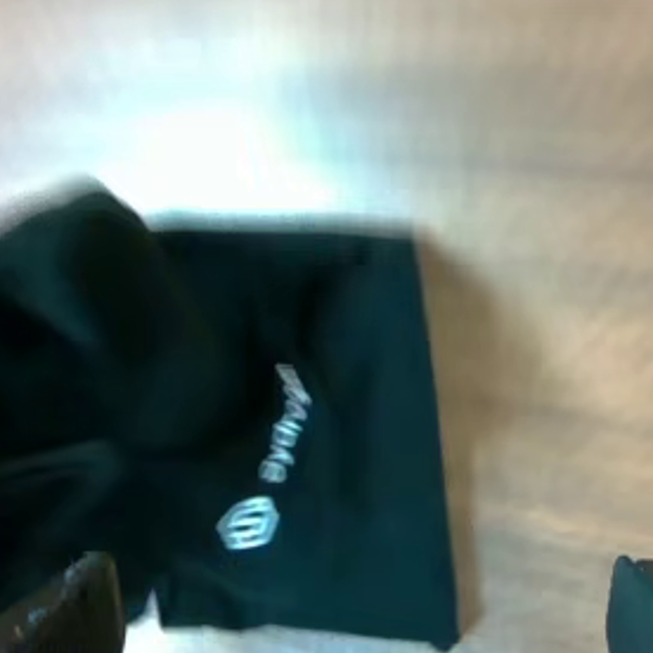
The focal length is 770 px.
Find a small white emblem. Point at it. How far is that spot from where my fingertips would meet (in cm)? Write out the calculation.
Where the fingertips would meet: at (381, 591), depth ~ 9.5 cm
Small white emblem: at (247, 524), depth ~ 34.3 cm
Forward = object depth - fingertip depth = 34.3 - 9.5 = 24.8 cm
Right of the fingertips ~ -6.1 cm
Down from the fingertips ~ 6.1 cm
Total distance = sqrt(forward**2 + right**2 + down**2) = sqrt(24.8**2 + (-6.1)**2 + 6.1**2) = 26.3 cm
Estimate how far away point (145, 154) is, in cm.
41.3
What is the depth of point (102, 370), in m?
0.24
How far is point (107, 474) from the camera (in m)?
0.24
